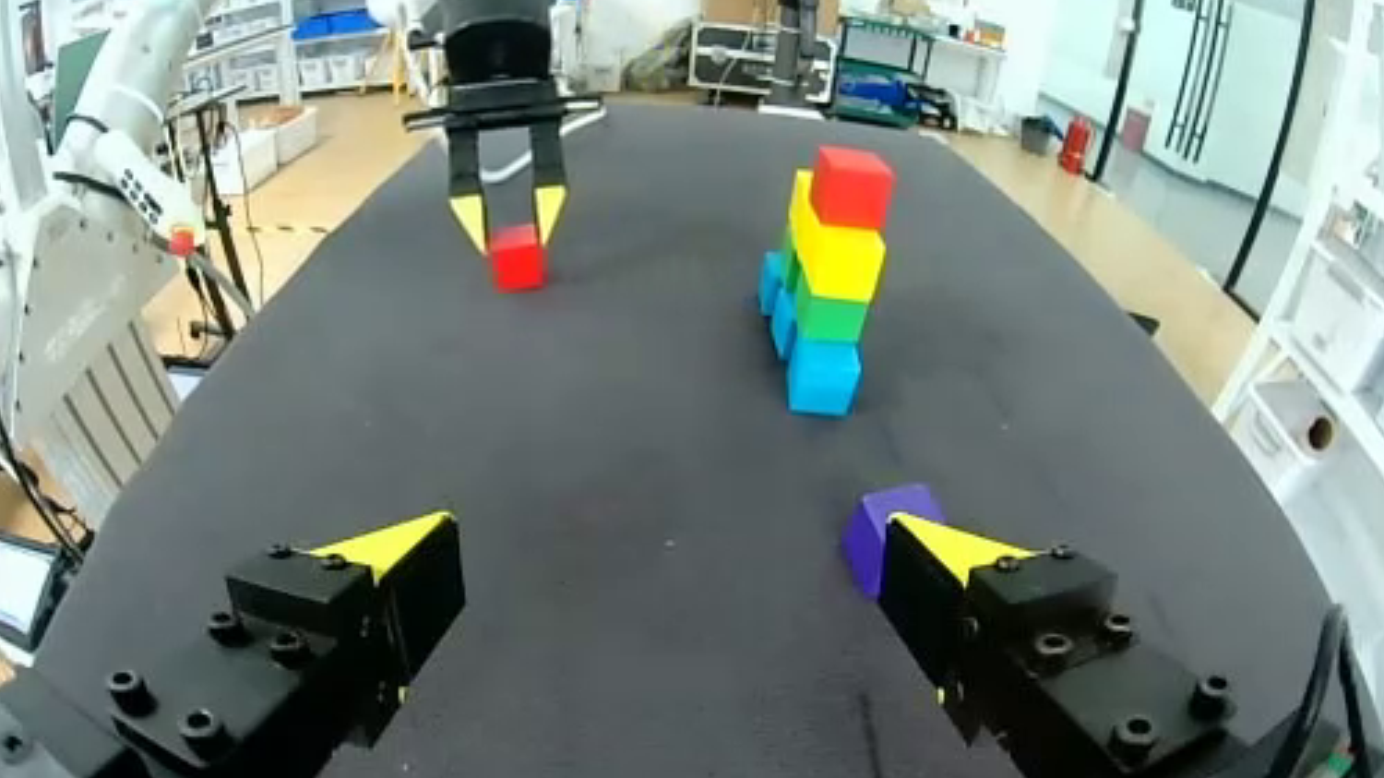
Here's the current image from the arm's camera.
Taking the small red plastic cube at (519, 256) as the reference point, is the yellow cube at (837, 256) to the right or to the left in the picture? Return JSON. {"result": "right"}
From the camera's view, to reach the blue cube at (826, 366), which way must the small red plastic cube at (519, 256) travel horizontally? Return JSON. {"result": "right"}
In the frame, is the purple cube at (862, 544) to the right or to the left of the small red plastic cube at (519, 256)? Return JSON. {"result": "right"}
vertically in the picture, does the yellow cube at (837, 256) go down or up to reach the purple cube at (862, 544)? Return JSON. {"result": "down"}
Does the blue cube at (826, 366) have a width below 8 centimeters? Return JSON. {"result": true}
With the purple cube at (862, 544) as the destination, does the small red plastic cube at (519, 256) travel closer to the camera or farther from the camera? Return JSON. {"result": "closer"}
